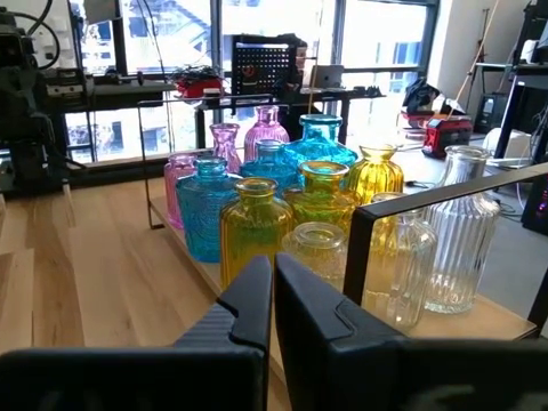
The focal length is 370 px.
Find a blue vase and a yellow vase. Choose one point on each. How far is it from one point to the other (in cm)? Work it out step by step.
Blue vase: at (204, 188), depth ≈ 35.8 cm
Yellow vase: at (375, 175), depth ≈ 35.7 cm
Offset across the image ≈ 16.4 cm
Depth offset = 35.8 − 35.7 = 0.1 cm
Straight-line distance = √(offset across the image² + depth offset²) = √(16.4² + 0.1²) = 16.4 cm
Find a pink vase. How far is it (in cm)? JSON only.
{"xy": [266, 130], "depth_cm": 48.7}
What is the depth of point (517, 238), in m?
2.31
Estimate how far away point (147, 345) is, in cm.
32.9
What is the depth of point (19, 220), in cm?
57.5
